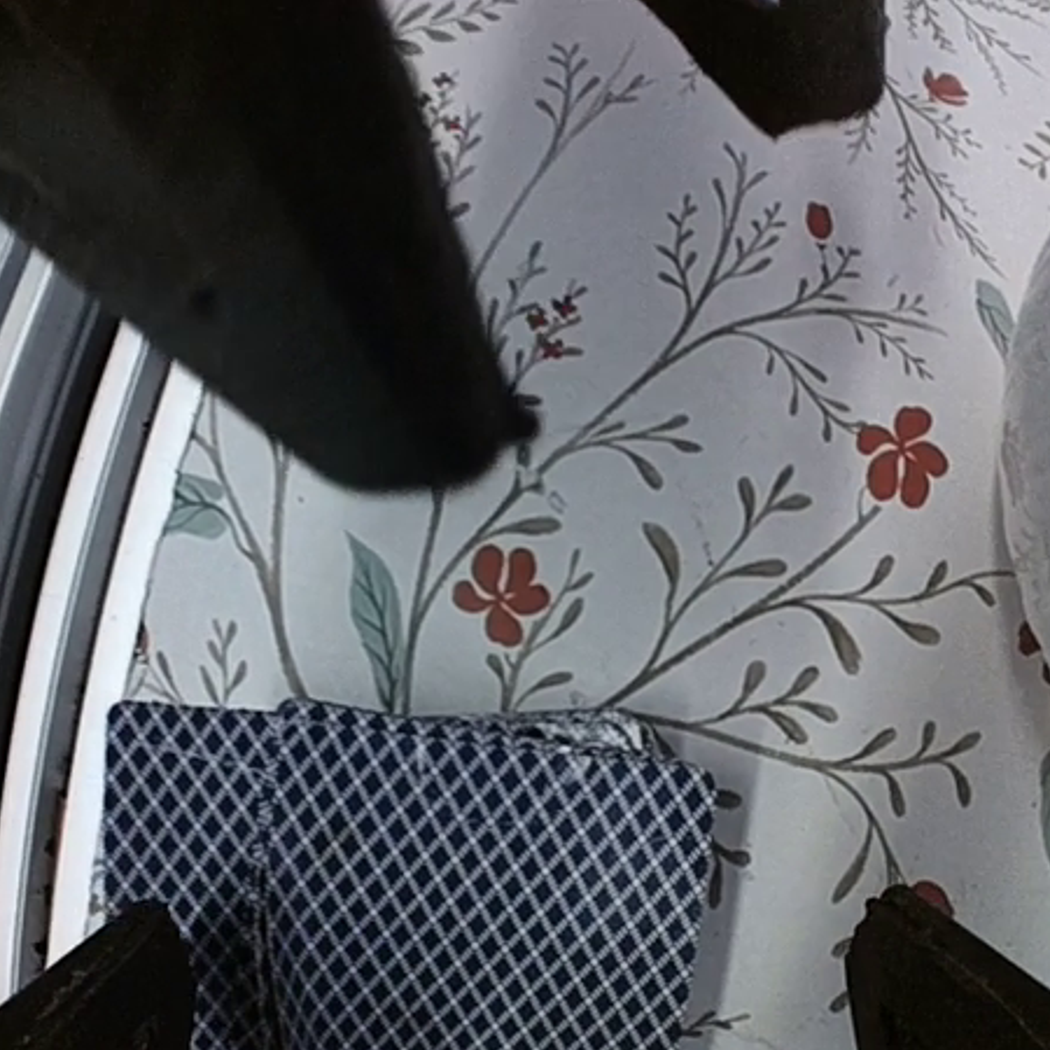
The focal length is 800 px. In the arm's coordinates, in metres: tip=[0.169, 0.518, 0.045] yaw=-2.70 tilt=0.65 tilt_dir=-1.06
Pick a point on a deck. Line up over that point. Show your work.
Deck: at (460, 899)
Going straight down, the gripper lands at: (523, 937)
Error right in the picture ≈ -0.009 m
Error up in the picture ≈ 0.005 m
Picture right, in the arm's axes = (cos(yaw), sin(yaw)) = (cos(-2.70), sin(-2.70)) = (-0.904, -0.427)
Picture up, in the arm's axes = (-sin(yaw), cos(yaw)) = (0.427, -0.904)
Move = error right × picture right + error up × picture up = -0.009 × (-0.904, -0.427) + 0.005 × (0.427, -0.904) = (0.010, -0.001) m
Goal = tip + move = (0.169, 0.518) + (0.010, -0.001) = (0.179, 0.517) m
Length of the move = √(0.010² + (-0.001)²) = 0.010 m
Lined up already (within 0.02 m)? 0.010 < 0.02, so yes
